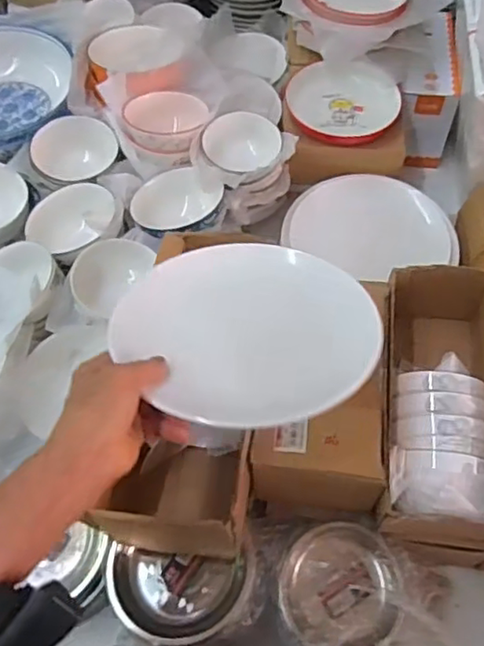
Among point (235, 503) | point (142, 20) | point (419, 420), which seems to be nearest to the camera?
point (235, 503)

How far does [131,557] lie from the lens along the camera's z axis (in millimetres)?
695

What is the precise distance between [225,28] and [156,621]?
38.80 inches

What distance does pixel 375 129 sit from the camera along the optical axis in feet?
3.032

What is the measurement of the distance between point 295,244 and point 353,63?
0.312 metres

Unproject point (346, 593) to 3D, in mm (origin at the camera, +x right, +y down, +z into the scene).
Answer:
(112, 286, 669)

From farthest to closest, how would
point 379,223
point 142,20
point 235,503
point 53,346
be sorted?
point 142,20
point 379,223
point 53,346
point 235,503

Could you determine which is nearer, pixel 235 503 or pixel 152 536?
pixel 235 503

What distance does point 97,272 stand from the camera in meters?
0.797

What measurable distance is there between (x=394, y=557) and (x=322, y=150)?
575mm

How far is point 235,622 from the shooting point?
0.659 m

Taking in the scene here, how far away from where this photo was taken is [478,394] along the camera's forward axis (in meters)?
0.668

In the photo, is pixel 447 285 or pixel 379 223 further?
pixel 379 223

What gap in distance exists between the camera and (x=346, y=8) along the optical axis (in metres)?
0.972

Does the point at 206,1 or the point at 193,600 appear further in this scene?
the point at 206,1

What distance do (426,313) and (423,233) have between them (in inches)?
6.54

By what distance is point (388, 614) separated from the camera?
648mm

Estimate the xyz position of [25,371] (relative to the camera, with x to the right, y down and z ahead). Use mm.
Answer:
(-254, 55, 750)

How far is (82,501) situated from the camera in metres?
0.411

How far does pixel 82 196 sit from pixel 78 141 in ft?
0.407

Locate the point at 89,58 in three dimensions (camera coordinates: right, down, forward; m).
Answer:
(-0.238, -0.415, 0.953)

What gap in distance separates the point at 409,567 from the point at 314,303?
1.083 ft

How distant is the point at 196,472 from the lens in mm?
718
